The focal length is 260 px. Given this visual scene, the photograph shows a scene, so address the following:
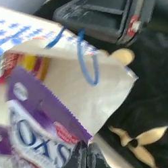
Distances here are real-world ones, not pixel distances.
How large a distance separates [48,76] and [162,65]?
258mm

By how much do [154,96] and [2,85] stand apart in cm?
33.0

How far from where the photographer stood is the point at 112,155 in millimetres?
603

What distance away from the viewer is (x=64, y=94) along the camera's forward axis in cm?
55.2

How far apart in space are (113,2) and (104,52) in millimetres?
279

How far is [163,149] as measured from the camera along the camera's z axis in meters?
0.549

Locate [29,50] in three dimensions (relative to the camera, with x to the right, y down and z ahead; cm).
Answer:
(-6.7, -4.1, 33.5)

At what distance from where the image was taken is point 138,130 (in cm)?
56.2

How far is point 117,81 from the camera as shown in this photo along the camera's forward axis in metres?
0.438

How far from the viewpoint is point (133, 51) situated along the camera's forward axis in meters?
0.575

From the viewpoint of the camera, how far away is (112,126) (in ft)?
1.956

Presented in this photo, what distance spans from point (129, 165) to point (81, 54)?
344 mm

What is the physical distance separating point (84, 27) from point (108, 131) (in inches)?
14.01

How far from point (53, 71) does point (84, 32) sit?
1.008 feet

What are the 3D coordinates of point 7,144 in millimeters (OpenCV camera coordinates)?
(-130, 103, 438)

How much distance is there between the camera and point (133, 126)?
56.5cm

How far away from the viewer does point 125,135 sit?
22.95 inches

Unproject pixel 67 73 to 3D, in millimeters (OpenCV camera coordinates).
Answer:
(-35, -21, 559)
